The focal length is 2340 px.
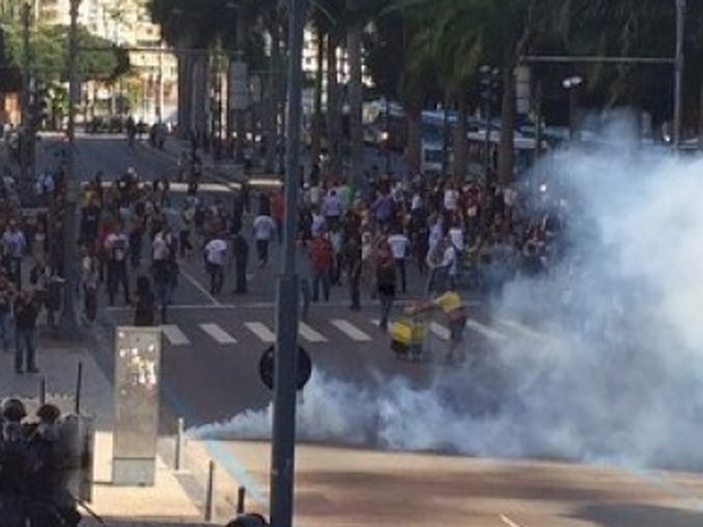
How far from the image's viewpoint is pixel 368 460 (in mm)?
26769

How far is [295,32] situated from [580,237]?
13.6 meters

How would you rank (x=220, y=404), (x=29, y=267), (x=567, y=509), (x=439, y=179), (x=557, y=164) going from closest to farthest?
(x=567, y=509) < (x=220, y=404) < (x=557, y=164) < (x=29, y=267) < (x=439, y=179)

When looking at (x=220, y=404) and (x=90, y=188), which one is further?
(x=90, y=188)

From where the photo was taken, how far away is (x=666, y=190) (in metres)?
29.4

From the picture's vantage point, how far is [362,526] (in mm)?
22422

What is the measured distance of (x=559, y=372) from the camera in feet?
102

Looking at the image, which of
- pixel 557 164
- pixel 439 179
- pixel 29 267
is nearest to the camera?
pixel 557 164

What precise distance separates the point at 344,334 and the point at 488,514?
16.1 meters

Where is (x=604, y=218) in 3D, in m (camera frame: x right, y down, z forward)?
(3.27, -0.58, 30.50)

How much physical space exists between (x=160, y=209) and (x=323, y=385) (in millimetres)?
21333

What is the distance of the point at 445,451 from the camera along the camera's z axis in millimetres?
27670

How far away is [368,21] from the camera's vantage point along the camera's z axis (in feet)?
256

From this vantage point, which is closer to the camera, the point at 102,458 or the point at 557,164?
the point at 102,458

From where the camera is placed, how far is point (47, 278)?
3955cm

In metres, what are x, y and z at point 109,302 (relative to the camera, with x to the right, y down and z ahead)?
(-4.55, 0.74, 43.86)

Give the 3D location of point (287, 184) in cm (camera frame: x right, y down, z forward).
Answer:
(-51, -63, 1883)

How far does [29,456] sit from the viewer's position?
19392 mm

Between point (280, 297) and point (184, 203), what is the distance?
49.0m

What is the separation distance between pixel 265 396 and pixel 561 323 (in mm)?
4277

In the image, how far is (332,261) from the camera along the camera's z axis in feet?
150

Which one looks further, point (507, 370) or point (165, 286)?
point (165, 286)

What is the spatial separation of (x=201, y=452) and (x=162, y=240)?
573 inches
